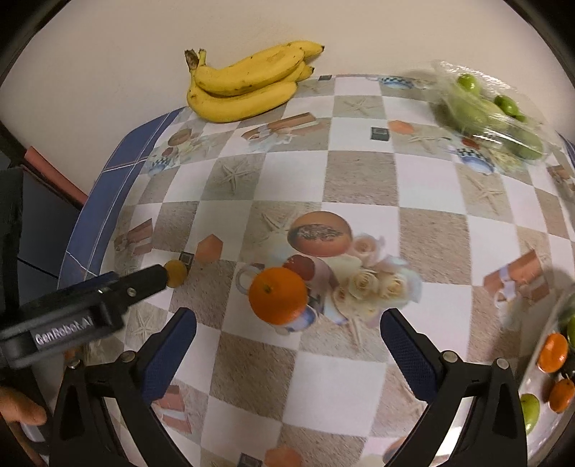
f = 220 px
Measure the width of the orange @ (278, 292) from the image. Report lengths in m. 0.038 m
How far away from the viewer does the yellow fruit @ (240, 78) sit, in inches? 8.8 in
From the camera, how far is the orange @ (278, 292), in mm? 136 mm
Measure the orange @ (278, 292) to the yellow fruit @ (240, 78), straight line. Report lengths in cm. 27.0 cm
